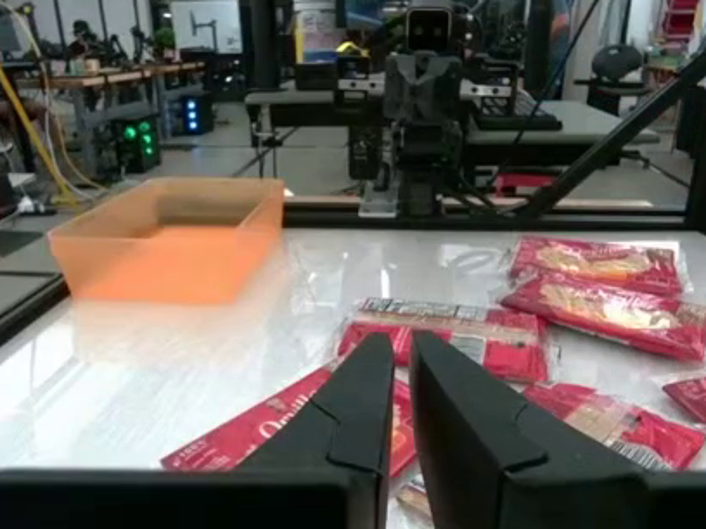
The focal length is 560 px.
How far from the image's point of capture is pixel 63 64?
175.12 inches

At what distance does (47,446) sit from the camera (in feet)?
1.166

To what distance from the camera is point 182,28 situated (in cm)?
525.4

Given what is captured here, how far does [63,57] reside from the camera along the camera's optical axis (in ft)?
14.622

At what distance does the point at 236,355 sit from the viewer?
45.8 cm

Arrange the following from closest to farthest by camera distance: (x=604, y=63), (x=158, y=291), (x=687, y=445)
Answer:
(x=687, y=445) → (x=158, y=291) → (x=604, y=63)

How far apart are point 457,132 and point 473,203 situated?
4.16 inches

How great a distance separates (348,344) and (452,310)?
0.106m

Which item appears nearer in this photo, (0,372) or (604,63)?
(0,372)

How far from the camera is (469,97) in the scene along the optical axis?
1.998ft

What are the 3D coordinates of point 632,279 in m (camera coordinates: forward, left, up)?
(0.550, -0.274, -0.014)

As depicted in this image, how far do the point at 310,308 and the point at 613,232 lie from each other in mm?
426

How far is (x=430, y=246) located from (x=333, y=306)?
0.645 feet

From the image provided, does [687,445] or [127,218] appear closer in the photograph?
[687,445]

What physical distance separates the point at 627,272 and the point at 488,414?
0.553 meters

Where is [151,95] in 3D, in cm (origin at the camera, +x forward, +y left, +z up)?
(536.1, 193.8, 162.2)

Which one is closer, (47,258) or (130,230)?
(130,230)

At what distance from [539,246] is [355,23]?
711mm

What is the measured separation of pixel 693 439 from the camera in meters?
0.338

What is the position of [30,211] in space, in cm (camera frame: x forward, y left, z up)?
(384.1, 223.5, 36.6)

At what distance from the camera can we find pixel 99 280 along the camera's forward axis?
21.60 inches

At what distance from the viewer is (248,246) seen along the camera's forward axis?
0.572 meters

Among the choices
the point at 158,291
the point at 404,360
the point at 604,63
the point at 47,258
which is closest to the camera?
the point at 404,360
